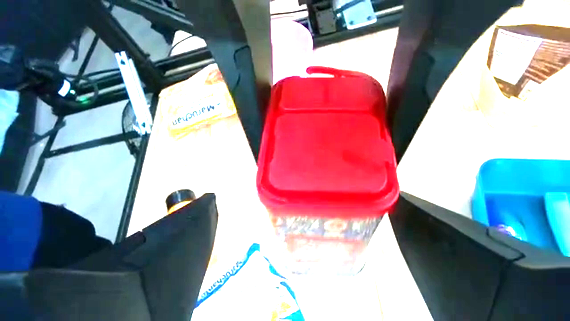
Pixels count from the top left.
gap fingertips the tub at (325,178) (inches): 0.9
